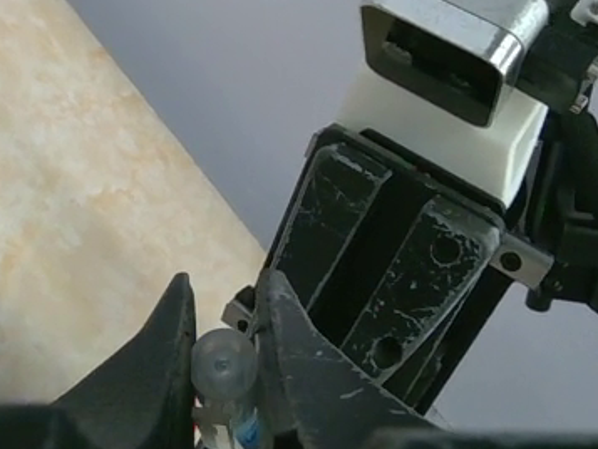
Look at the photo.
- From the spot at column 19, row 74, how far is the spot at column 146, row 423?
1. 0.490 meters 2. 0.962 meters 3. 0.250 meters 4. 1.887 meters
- 1
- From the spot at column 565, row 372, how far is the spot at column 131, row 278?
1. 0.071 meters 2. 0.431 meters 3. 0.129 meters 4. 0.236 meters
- 2
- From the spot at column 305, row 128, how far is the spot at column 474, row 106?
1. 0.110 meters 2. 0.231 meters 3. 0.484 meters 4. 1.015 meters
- 3
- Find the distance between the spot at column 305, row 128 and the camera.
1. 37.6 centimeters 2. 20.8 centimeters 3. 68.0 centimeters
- 3
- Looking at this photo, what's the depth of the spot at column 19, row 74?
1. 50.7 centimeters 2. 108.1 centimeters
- 1
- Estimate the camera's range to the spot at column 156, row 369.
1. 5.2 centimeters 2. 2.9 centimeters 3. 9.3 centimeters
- 3
